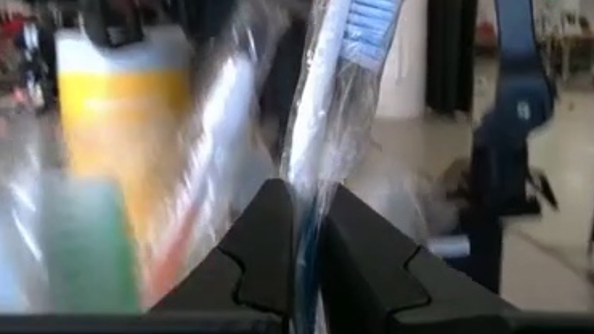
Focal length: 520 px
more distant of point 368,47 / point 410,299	point 368,47
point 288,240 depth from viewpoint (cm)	8.1
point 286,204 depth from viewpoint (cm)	9.5
